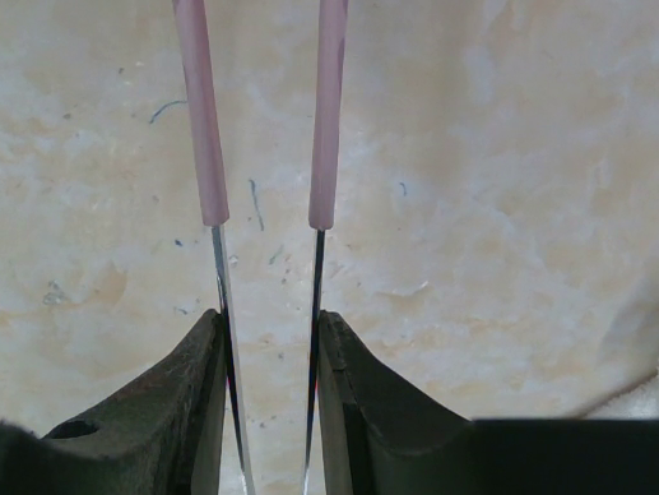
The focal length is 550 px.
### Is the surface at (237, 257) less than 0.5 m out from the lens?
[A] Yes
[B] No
A

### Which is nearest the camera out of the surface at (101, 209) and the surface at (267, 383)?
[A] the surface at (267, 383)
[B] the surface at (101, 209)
B

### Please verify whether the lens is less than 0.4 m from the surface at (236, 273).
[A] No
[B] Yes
B

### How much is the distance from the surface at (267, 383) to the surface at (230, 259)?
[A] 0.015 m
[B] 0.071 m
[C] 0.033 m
B

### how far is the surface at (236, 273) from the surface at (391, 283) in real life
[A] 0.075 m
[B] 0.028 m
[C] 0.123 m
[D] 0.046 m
A

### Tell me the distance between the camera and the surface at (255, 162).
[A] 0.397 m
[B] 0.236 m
B

